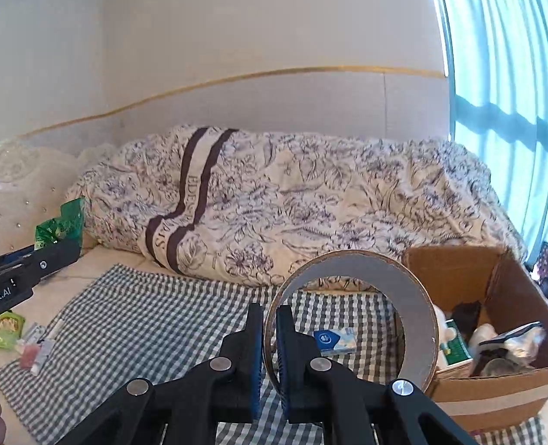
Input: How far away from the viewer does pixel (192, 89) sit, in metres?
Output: That's 1.329 metres.
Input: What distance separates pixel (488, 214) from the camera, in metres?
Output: It's roughly 0.517 metres from the lens.
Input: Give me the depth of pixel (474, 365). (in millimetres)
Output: 280 millimetres, roughly.
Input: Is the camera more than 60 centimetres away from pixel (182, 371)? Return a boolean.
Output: false
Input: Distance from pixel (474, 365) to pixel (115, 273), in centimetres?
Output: Roughly 88.8 centimetres in a straight line.
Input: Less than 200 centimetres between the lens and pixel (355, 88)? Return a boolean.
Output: true
